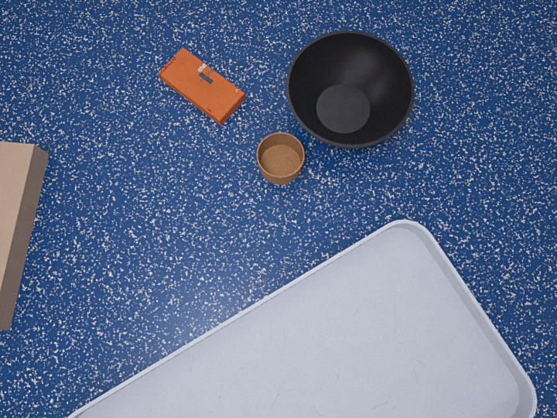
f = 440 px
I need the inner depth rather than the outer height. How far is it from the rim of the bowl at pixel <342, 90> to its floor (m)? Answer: 0.040 m
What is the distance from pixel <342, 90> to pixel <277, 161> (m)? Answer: 0.095 m
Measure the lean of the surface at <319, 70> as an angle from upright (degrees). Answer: 39 deg
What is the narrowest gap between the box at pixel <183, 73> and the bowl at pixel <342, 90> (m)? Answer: 0.047 m
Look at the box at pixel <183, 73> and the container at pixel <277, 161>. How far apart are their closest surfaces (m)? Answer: 0.047 m
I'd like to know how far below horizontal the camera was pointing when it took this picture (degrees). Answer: 76 deg
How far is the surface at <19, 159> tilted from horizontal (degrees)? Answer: 0 deg
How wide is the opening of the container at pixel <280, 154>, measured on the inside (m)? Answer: 0.040 m
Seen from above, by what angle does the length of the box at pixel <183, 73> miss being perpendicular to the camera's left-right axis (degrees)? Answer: 51 deg
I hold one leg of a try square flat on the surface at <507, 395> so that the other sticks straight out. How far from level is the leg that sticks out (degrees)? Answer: 90 deg
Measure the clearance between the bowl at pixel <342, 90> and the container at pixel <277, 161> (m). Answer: 0.011 m
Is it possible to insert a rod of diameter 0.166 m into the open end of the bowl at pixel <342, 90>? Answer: nope
